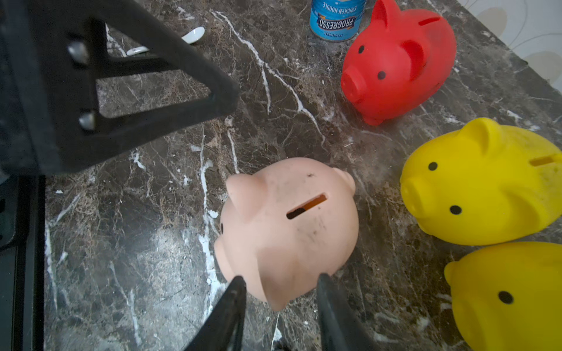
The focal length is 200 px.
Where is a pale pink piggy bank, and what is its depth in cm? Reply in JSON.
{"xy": [289, 221], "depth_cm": 12.1}
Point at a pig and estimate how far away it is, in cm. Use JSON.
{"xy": [399, 61], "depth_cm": 18.9}
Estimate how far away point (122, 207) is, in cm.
23.0
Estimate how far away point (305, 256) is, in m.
0.122
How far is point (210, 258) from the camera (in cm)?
21.2
